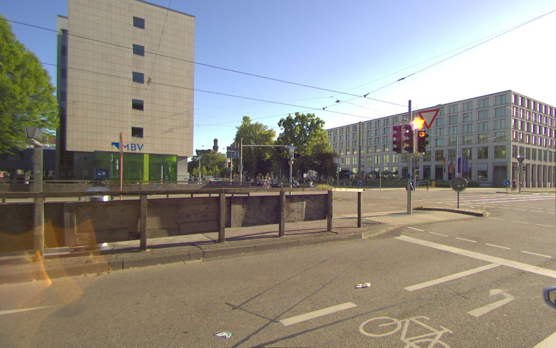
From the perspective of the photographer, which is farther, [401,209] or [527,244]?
[401,209]

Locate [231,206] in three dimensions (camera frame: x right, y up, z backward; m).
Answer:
(-1.01, -0.60, -5.89)

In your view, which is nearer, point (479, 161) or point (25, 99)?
point (25, 99)

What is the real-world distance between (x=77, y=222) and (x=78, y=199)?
1.22 feet

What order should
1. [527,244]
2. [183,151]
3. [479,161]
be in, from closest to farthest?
[527,244] → [183,151] → [479,161]

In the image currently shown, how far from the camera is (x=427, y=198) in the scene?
19997 mm

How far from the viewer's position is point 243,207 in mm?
6077

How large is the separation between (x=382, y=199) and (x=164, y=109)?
100 feet

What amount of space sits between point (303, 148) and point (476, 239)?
55.9 metres

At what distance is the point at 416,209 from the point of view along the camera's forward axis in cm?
1210

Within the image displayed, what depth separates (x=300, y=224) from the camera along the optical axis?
26.4 ft

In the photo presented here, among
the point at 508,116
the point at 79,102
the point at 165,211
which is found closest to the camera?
the point at 165,211

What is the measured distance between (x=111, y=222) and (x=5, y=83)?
25853 millimetres

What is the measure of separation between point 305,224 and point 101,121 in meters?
34.7

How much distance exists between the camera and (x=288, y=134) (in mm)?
69502

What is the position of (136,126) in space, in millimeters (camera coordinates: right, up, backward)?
(-19639, 6486, -38905)

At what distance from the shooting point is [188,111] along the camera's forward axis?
38.9m

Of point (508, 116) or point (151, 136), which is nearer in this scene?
point (151, 136)

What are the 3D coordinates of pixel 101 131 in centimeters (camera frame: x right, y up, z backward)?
(-2119, 510, -3380)

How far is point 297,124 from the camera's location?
210 feet

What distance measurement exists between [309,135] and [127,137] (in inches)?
1501

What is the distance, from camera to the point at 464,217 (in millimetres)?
10317

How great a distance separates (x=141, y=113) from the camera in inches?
1415
